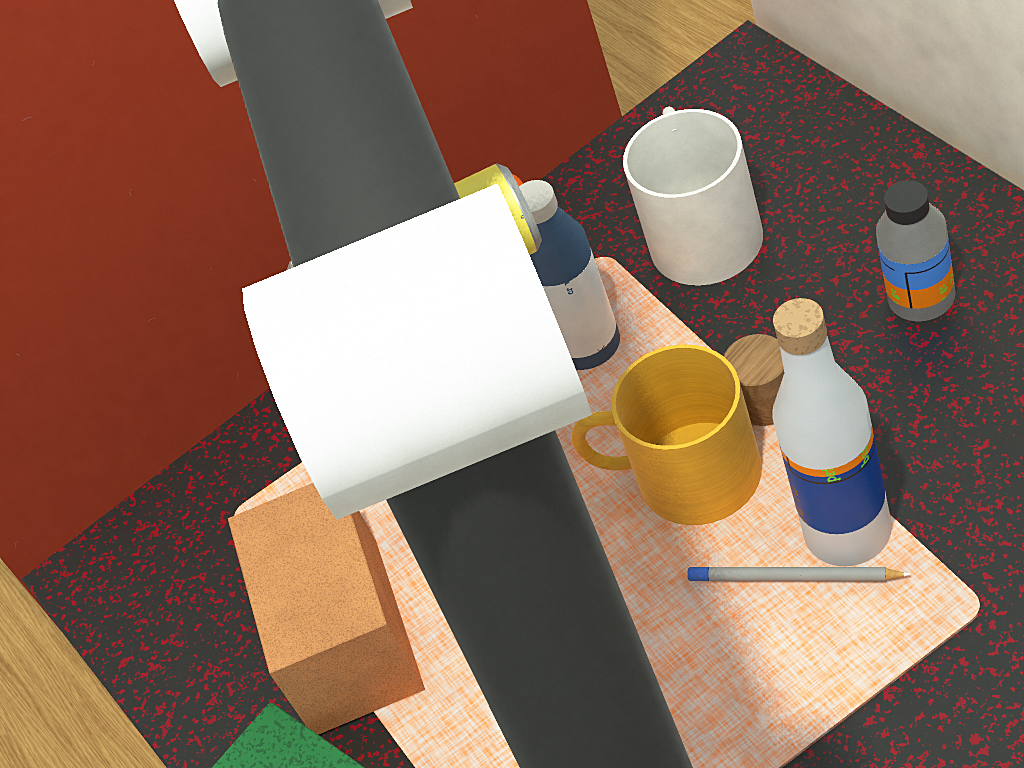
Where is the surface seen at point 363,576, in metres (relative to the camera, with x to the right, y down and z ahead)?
(-0.099, 0.128, 1.349)

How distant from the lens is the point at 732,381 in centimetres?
138.5

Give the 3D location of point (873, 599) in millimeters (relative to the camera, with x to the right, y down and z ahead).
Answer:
(240, 143, 1343)

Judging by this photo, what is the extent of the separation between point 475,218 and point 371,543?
77.7cm

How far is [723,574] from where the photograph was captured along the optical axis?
4.508ft

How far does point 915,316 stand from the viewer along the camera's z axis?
4.832 feet

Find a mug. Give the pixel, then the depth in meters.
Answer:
(702,218), 1.492 meters

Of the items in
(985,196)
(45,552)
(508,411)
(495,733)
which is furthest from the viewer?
(45,552)

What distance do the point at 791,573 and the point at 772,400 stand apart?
5.30 inches

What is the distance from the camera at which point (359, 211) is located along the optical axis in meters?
0.723

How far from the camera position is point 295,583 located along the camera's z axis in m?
1.360

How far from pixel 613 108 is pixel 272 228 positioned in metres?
0.414

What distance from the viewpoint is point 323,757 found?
134.5 cm

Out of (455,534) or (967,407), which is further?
(967,407)

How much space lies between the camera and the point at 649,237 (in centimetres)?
153.9

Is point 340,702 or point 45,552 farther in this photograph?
point 45,552

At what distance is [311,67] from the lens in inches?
31.27

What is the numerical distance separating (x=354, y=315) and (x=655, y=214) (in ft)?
2.785
